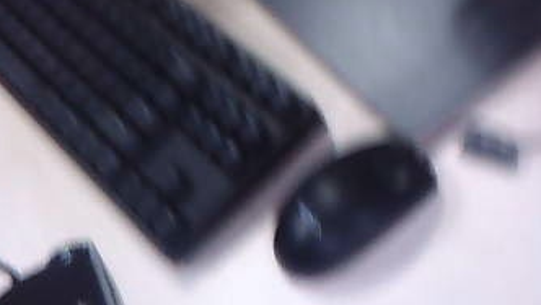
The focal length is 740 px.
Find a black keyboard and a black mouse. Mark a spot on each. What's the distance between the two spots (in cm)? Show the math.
Black keyboard: pixel (176, 121), depth ≈ 49.5 cm
Black mouse: pixel (365, 190), depth ≈ 44.3 cm
Offset in the image plane ≈ 13.0 cm
Depth offset = 49.5 - 44.3 = 5.2 cm
Distance = sqrt(offset in the image plane^2 + depth offset^2) = sqrt(13.0^2 + 5.2^2) = 14.0 cm
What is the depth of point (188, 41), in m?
0.519
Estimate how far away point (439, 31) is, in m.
0.514
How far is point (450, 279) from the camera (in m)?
0.438
